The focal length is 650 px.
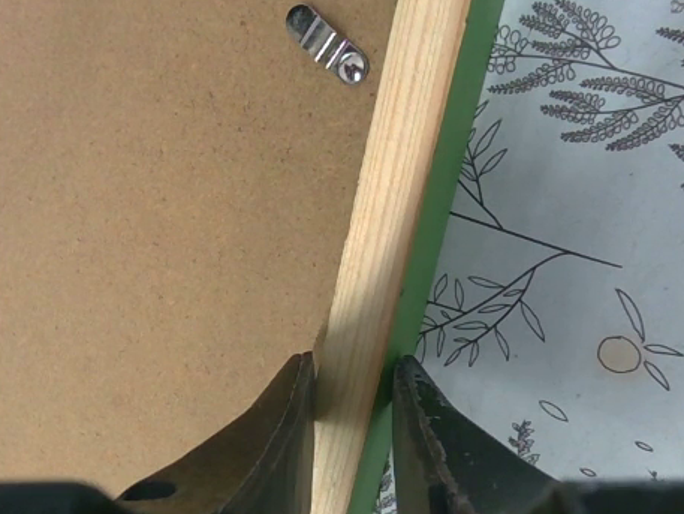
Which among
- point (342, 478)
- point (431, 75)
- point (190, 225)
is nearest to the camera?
point (431, 75)

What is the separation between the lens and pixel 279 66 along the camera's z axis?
6.00 inches

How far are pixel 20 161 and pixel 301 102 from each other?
0.100m

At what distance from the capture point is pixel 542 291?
0.140 metres

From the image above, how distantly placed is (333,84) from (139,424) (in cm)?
11.1

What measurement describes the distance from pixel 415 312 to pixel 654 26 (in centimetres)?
7.5

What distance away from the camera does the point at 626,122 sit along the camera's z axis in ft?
0.423

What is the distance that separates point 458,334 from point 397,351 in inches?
0.60

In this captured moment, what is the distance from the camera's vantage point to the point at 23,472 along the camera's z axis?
215mm

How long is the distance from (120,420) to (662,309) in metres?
0.149

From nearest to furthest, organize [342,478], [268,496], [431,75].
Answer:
1. [268,496]
2. [431,75]
3. [342,478]

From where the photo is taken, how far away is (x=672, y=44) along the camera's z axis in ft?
0.407

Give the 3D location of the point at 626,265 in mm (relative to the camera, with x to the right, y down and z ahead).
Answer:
(58, 2, 131)

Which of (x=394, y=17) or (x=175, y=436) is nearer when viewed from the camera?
(x=394, y=17)

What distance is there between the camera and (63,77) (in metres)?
0.186

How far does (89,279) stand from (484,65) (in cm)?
12.4

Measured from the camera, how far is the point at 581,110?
0.133m

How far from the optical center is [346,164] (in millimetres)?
146

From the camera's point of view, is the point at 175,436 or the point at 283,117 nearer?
the point at 283,117

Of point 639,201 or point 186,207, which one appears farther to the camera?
point 186,207

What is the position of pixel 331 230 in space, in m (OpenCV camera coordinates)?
(-0.002, -0.006, 0.150)

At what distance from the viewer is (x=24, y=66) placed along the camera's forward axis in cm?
19.3

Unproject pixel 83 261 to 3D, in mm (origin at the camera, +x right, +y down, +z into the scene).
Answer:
(-75, 1, 189)
